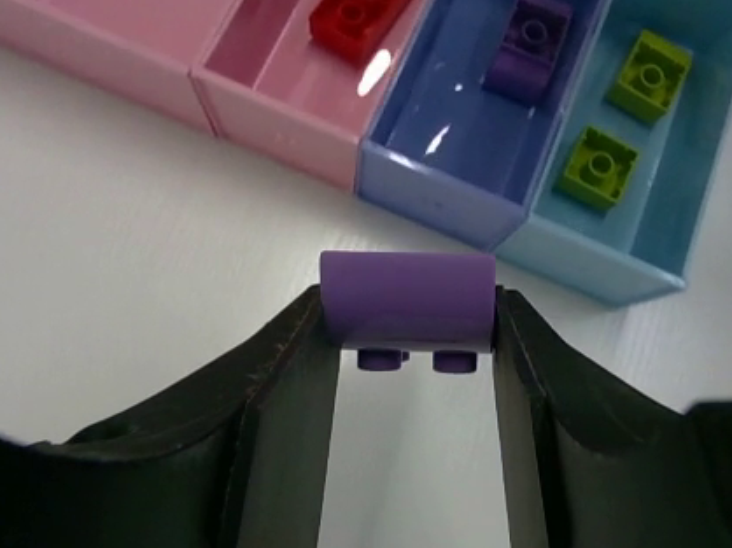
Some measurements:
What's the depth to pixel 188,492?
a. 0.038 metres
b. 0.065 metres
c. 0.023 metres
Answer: b
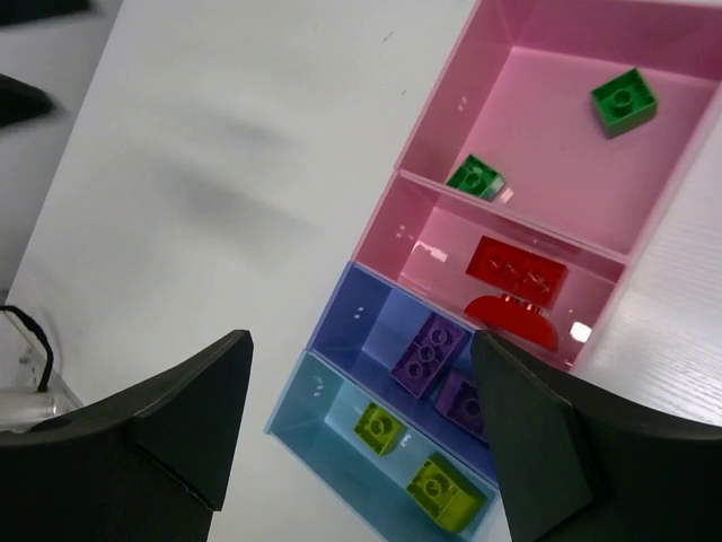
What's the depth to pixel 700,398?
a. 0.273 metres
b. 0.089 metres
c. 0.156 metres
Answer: a
